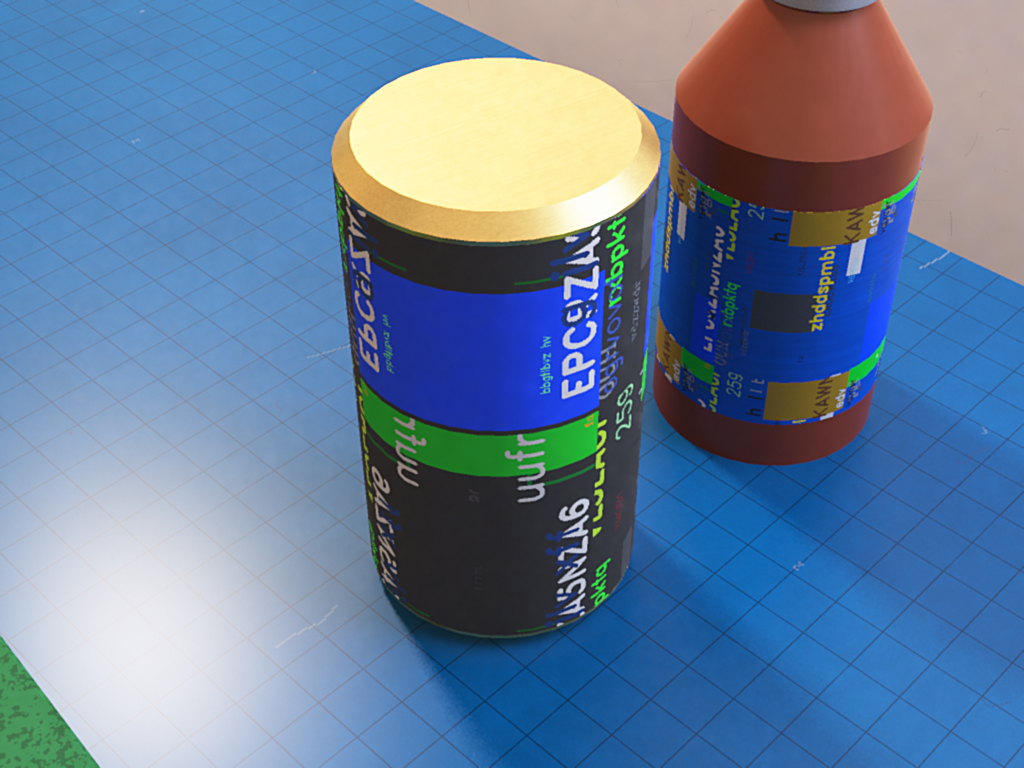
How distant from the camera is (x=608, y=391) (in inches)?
11.88

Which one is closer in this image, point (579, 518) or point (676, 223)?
point (579, 518)

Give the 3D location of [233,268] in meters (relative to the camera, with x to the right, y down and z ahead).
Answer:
(-0.088, -0.037, 0.458)

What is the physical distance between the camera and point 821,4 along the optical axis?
0.318m

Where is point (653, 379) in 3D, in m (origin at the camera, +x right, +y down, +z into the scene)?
(0.040, -0.001, 0.411)

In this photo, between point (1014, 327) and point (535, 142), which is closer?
point (535, 142)

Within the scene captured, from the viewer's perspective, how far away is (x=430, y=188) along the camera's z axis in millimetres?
272

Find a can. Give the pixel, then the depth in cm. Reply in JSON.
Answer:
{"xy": [498, 335], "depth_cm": 28.0}

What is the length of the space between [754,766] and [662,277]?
0.131m

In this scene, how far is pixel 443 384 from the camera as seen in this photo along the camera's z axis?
29.0 centimetres

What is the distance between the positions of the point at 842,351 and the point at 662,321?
49mm

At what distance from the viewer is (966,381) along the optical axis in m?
0.415

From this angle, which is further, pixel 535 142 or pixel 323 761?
pixel 323 761

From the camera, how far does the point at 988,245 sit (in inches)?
24.86

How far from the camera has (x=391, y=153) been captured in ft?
0.921

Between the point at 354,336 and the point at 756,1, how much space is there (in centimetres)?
12.1

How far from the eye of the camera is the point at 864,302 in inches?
14.13

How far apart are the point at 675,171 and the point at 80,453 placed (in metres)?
0.178
